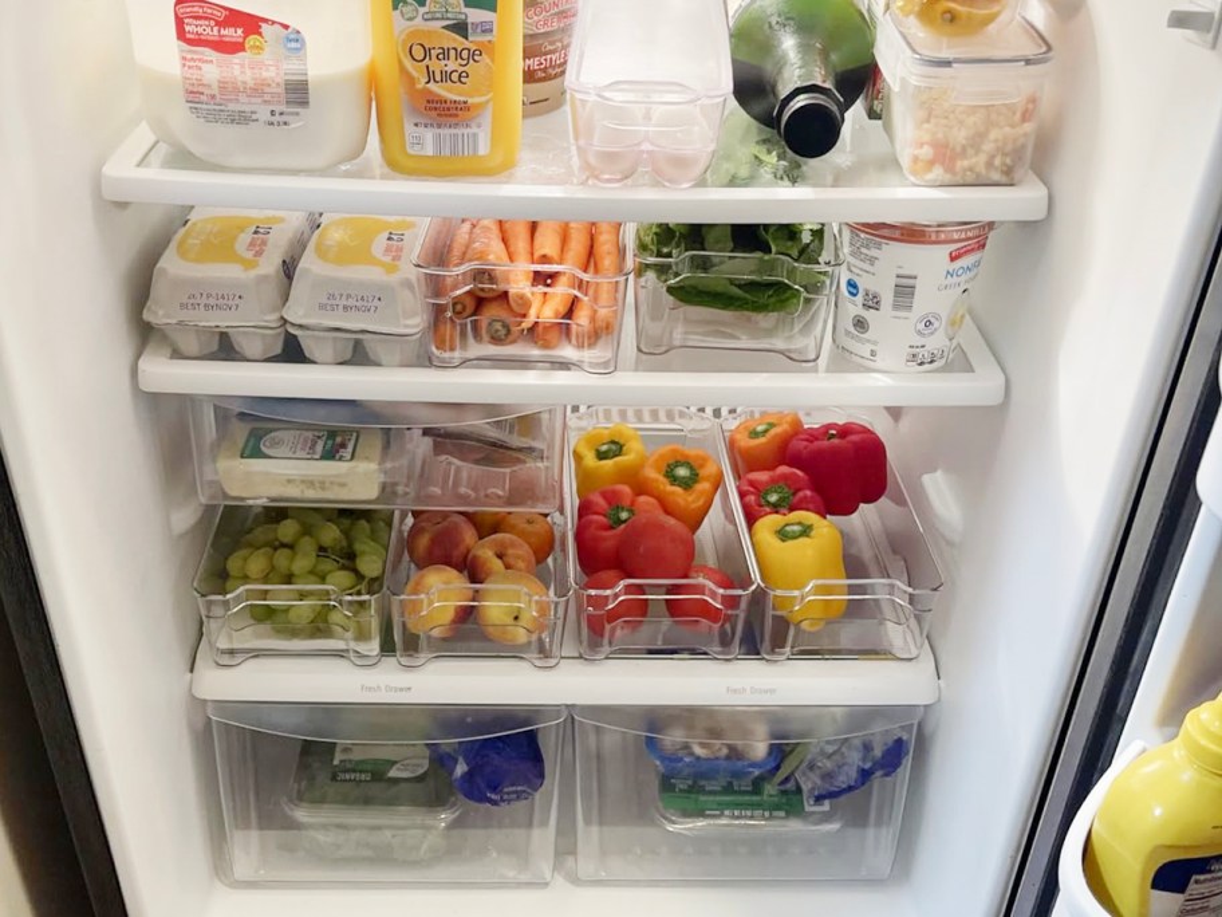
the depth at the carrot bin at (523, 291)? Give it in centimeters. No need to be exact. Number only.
156
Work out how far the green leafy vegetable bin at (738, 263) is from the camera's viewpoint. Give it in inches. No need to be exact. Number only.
62
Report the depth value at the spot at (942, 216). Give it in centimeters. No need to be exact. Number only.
148
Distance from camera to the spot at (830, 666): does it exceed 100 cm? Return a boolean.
true
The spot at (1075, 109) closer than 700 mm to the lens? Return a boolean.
false
